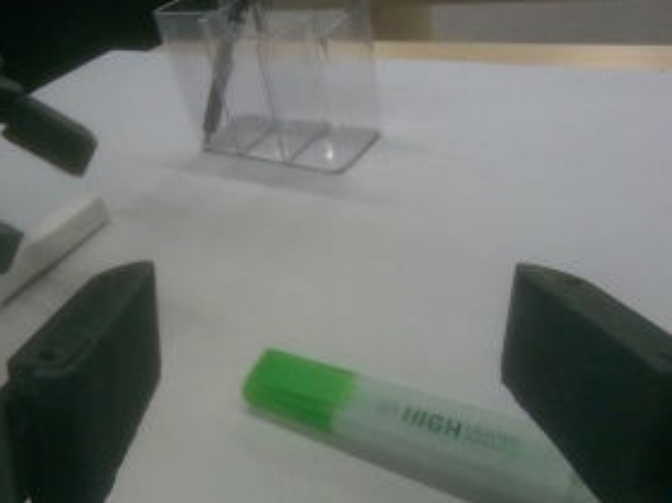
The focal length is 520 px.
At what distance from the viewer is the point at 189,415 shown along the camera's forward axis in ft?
0.689

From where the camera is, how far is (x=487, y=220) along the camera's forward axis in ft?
0.918

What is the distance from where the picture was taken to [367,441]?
18.3 centimetres

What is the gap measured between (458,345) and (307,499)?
87 mm

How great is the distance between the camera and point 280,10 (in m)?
0.340

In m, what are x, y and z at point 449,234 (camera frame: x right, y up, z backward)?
(0.057, 0.009, -0.275)

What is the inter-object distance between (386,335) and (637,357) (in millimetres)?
160

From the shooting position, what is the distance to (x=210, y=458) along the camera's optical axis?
19.4 cm

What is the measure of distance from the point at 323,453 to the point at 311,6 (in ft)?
0.871

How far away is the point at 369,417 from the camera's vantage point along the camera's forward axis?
18.3cm

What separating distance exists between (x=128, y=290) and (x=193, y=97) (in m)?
0.306

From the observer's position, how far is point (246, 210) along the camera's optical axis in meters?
0.319

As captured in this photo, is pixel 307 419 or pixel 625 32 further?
pixel 625 32

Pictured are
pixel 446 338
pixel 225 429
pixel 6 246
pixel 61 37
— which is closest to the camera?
pixel 6 246

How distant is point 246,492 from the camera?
182mm

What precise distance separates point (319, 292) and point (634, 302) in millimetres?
133

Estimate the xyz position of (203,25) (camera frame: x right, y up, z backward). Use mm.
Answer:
(-80, 136, -309)

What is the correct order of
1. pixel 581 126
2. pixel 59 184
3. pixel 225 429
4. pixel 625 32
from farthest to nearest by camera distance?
pixel 625 32, pixel 59 184, pixel 581 126, pixel 225 429

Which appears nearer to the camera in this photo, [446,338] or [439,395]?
[439,395]

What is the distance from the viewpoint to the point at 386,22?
6.062 ft

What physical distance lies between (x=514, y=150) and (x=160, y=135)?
0.272m

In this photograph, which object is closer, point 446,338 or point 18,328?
point 446,338

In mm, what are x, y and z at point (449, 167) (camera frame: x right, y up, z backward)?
(67, 51, -323)
